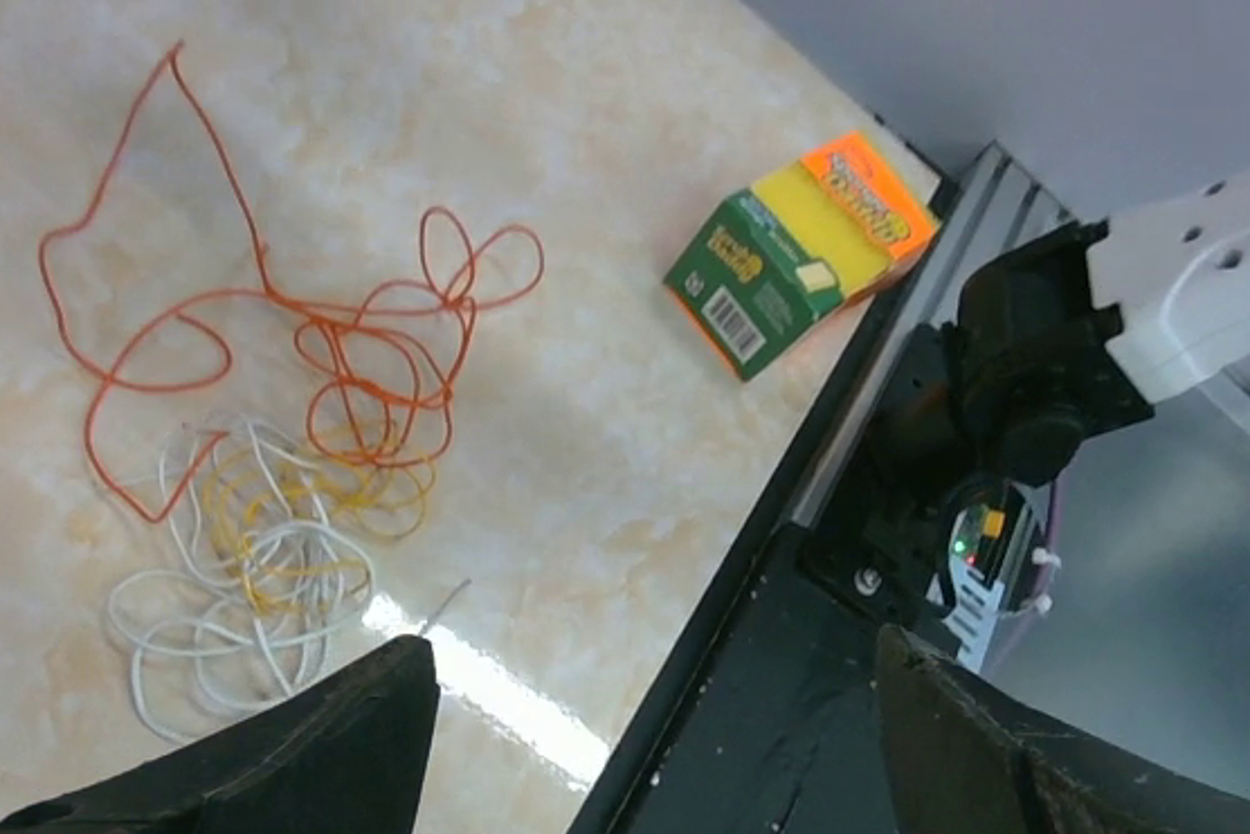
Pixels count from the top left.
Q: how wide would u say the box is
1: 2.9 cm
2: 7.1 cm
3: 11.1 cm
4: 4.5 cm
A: 2
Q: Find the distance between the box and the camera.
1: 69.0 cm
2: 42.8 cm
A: 2
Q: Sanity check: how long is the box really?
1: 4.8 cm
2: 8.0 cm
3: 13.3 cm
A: 3
